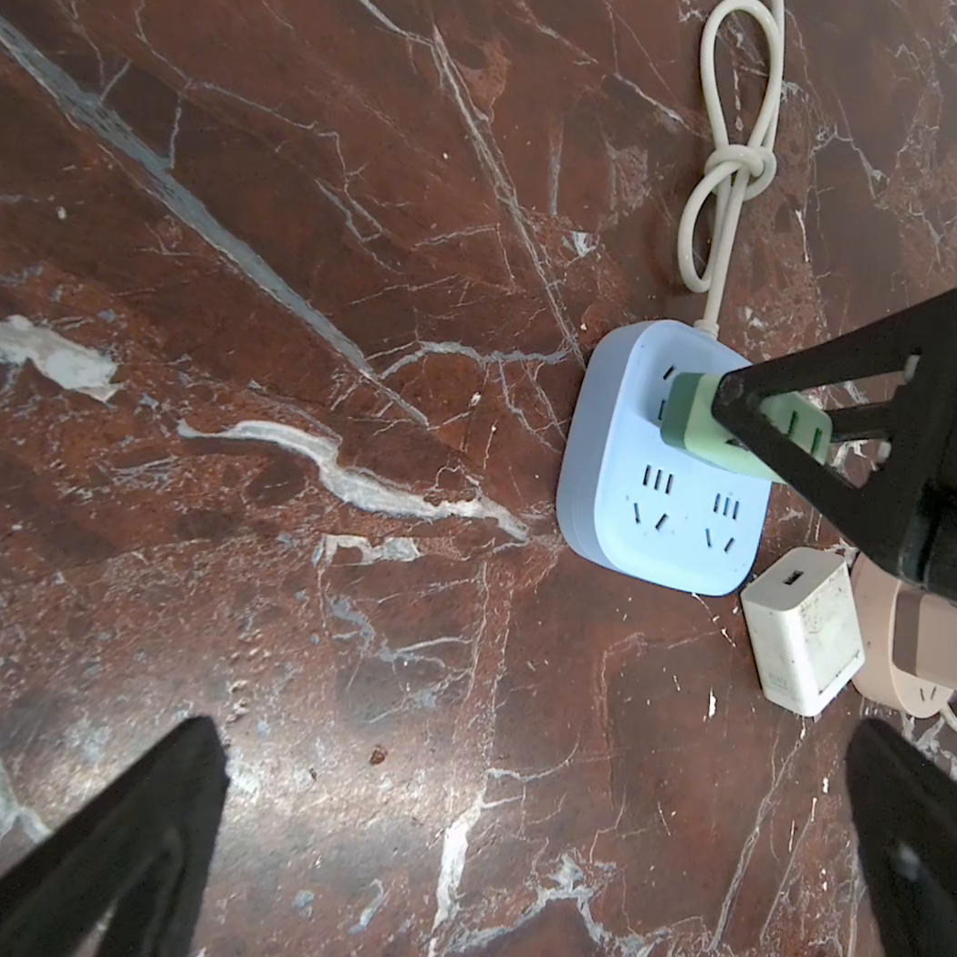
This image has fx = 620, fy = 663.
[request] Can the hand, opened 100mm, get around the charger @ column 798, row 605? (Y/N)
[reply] Y.
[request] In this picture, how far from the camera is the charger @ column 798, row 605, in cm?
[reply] About 29.4cm from the camera.
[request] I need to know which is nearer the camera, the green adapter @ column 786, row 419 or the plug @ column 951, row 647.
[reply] the green adapter
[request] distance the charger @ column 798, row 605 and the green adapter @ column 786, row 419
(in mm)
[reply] 134mm
